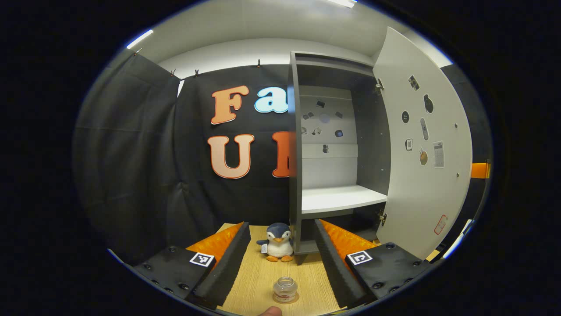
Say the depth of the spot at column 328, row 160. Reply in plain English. The spot at column 328, row 160 has a depth from the camera of 68.5 cm.
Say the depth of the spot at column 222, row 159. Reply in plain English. The spot at column 222, row 159 has a depth from the camera of 85.9 cm.
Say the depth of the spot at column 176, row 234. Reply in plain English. The spot at column 176, row 234 has a depth from the camera of 63.8 cm.
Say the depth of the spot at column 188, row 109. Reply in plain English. The spot at column 188, row 109 has a depth from the camera of 85.0 cm.
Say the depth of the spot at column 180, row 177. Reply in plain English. The spot at column 180, row 177 has a depth from the camera of 80.7 cm.
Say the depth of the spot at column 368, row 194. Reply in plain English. The spot at column 368, row 194 has a depth from the camera of 46.7 cm.
